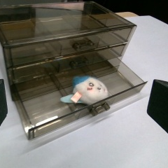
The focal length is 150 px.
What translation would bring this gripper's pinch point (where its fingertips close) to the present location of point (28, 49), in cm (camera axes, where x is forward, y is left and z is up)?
(7.6, 7.0, 5.2)

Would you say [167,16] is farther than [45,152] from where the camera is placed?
Yes

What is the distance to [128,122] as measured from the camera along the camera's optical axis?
25.6 cm

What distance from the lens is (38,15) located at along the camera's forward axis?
0.928ft

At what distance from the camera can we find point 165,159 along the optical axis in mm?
225

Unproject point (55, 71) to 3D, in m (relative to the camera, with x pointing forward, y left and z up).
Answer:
(0.244, 0.048, 0.020)

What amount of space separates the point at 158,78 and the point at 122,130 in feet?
0.592

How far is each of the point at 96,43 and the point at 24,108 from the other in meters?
0.155

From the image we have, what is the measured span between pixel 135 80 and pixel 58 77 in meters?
0.150

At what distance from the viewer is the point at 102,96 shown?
0.242 metres

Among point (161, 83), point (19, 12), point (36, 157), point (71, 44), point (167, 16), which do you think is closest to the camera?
point (161, 83)

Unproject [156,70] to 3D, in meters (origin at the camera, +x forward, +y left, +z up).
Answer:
(0.384, -0.172, 0.033)

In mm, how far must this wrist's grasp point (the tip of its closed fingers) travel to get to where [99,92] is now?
131

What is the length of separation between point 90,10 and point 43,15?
10.9 centimetres

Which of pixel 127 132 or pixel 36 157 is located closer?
pixel 36 157

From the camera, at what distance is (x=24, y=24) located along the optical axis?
10.61 inches

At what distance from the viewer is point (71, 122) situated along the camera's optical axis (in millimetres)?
232

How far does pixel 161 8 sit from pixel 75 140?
1.229 metres

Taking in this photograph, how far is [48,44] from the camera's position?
203mm

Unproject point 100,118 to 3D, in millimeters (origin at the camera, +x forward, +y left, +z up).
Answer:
(250, -26, -55)

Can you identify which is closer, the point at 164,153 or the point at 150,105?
the point at 150,105

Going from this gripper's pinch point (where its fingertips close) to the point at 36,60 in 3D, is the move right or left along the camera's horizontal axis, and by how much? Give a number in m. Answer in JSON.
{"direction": "left", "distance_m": 0.064}

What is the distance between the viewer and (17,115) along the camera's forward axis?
8.70 inches

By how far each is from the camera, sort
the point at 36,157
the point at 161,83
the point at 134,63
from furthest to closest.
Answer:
the point at 134,63, the point at 36,157, the point at 161,83

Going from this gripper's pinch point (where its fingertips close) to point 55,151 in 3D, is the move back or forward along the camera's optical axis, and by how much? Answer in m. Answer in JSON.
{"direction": "forward", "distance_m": 0.084}

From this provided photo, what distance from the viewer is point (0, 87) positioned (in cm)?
7.9

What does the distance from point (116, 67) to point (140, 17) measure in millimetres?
426
